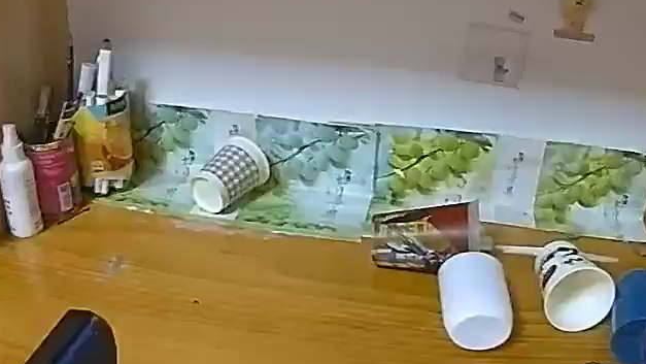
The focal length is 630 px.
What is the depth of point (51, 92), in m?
0.725
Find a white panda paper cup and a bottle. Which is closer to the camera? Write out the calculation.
White panda paper cup: pixel (236, 172), depth ≈ 76.4 cm
Bottle: pixel (19, 191), depth ≈ 65.1 cm
Compare the depths: 65.1 < 76.4
Closer to the camera: bottle
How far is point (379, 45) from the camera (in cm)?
75.5
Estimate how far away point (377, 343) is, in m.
0.569
